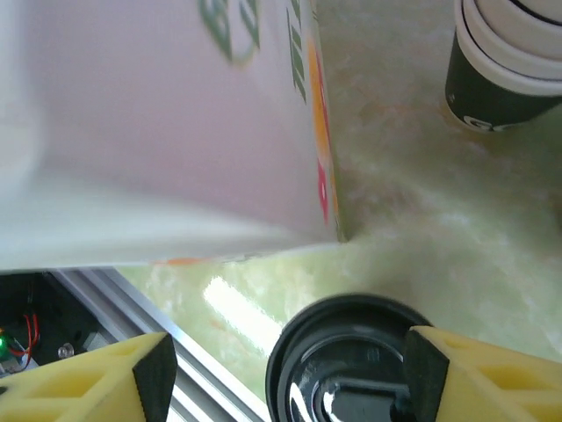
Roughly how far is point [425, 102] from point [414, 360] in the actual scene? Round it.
approx. 23 cm
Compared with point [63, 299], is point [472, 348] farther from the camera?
nope
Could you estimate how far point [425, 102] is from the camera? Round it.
approx. 26 cm
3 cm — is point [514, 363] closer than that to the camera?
nope
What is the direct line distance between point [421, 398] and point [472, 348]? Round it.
approx. 2 cm
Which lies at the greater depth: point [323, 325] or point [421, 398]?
point [323, 325]
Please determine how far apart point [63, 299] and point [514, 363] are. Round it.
approx. 37 cm
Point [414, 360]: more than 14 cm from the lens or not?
nope
